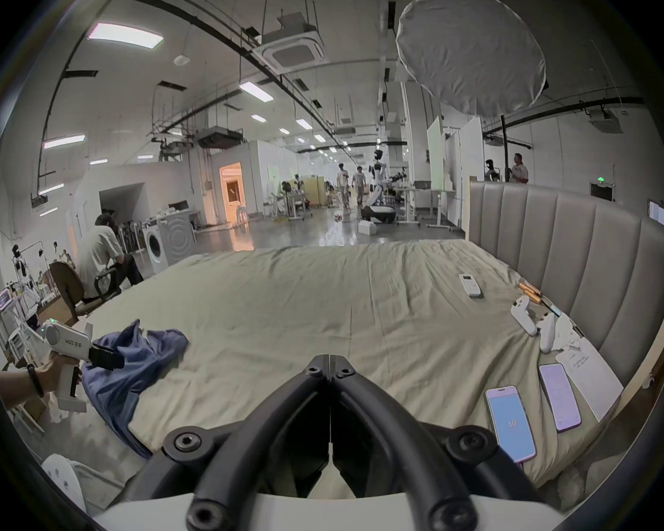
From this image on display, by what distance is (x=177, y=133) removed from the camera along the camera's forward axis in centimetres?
508.0

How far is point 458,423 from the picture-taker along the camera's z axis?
0.701 ft

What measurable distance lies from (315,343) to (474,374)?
13.41 inches

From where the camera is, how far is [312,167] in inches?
291.13

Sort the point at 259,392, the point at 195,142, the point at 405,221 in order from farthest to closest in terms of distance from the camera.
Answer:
the point at 195,142, the point at 405,221, the point at 259,392

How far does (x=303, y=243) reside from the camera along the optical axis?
3.397 metres

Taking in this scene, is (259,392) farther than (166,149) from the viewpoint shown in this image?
No

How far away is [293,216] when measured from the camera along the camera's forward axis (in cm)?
628.5

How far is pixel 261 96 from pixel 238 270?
5145 millimetres

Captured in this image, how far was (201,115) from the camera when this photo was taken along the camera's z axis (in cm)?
542.7

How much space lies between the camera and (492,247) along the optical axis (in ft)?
2.535

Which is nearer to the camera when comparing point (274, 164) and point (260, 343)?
point (260, 343)

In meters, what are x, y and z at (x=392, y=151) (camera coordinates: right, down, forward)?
(2.269, -4.333, 6.816)

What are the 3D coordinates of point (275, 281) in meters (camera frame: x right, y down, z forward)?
(-0.216, 0.062, 0.770)

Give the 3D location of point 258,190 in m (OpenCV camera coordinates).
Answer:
(-2.651, -2.732, 6.874)

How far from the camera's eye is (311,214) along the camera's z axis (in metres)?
6.498

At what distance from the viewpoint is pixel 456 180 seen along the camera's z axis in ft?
10.054

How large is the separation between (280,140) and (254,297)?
27.393 feet

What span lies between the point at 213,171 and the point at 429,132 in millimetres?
7618

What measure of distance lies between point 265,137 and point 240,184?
85.43 inches

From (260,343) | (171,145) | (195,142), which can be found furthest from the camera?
(195,142)

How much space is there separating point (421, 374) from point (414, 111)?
6.764m
